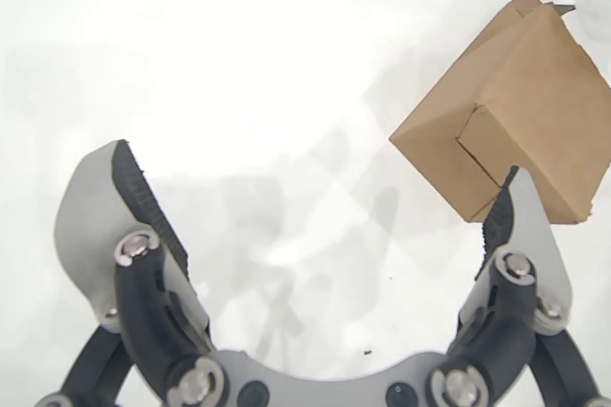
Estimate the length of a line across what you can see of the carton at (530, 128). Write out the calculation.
Real size ≈ 11.3 cm
Opposite edges: (456, 211), (591, 60)
Size in the image = √((591 - 456)² + (211 - 60)²) = 203 px
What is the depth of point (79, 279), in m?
0.077
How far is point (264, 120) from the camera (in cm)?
19.7
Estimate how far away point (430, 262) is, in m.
0.219
